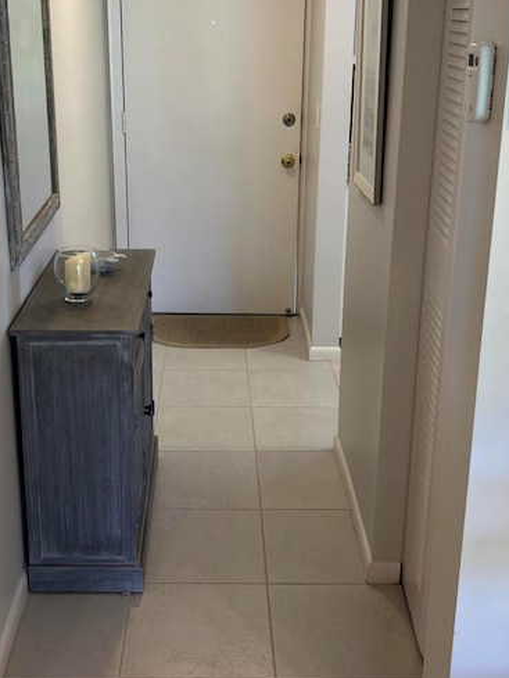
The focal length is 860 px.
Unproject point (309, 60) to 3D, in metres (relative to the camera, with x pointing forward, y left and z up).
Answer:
(4.11, -0.27, 1.36)

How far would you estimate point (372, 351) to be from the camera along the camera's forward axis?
256 cm

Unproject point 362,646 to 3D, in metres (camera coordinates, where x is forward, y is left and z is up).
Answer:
(2.38, -0.29, -0.82)

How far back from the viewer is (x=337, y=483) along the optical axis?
313 centimetres

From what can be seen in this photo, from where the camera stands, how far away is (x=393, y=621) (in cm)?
247

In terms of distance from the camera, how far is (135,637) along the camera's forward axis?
2.38 m

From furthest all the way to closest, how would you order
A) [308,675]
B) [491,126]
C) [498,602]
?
[308,675]
[498,602]
[491,126]

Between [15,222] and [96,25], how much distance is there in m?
1.97

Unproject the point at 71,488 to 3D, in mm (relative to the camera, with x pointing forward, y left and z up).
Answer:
(2409, 513, -416)

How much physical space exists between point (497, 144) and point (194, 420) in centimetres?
231

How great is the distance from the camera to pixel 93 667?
2272 millimetres

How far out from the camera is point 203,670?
2274mm

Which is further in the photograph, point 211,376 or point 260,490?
point 211,376

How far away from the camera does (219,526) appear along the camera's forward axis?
9.39 ft

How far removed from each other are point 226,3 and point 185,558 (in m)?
2.71

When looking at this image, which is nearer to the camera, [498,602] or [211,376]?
[498,602]

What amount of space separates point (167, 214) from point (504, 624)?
3101 mm

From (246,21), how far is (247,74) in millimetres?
253

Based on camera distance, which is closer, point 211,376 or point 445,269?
point 445,269

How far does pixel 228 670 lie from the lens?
7.47ft

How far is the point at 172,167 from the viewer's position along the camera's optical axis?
4369 millimetres

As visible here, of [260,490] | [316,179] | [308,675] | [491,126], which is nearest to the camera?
[491,126]

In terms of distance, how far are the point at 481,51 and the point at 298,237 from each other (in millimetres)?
3123
